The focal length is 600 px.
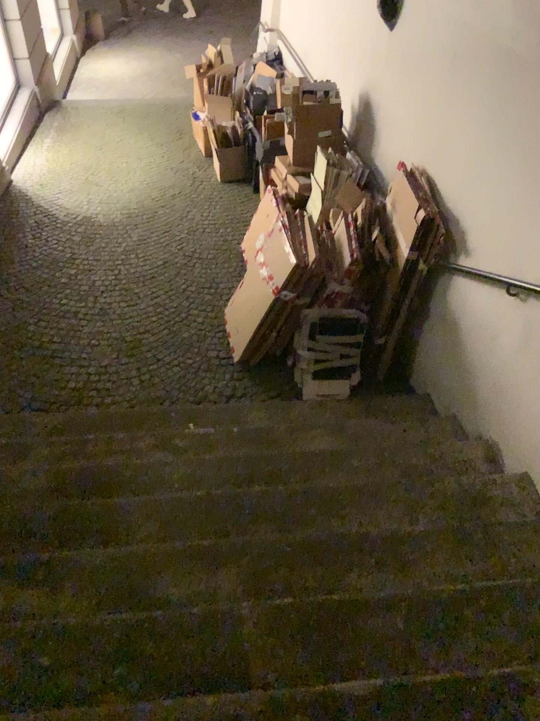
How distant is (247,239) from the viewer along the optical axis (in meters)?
4.12

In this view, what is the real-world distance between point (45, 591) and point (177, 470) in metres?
0.93

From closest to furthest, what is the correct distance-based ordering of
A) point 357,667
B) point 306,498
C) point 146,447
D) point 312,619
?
point 357,667 < point 312,619 < point 306,498 < point 146,447

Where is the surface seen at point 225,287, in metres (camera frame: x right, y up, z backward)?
(-0.34, 0.51, -4.68)

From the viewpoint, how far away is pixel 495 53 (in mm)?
2609

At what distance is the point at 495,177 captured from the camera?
8.85 ft

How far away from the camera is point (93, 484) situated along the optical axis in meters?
2.68

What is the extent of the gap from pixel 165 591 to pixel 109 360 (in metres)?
2.28

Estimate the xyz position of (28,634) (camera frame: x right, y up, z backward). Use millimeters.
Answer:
(-720, -839, -1790)

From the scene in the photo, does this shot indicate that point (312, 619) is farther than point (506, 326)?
No

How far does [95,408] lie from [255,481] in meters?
1.35

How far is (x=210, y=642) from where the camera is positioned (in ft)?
5.78

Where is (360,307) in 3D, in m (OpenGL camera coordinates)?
(0.58, 0.29, -3.78)

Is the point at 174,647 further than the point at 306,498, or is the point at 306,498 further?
the point at 306,498

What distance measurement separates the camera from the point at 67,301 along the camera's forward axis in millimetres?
4469

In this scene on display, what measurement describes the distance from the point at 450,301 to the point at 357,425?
0.85 m

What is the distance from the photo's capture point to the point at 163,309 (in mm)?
4449

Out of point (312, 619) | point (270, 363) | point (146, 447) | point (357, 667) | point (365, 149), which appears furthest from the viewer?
point (365, 149)

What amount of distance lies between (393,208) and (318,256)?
52 centimetres

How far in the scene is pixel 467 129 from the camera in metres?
2.91

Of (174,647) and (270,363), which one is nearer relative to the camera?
(174,647)

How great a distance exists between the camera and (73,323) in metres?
4.28

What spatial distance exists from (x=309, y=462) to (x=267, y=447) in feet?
0.93
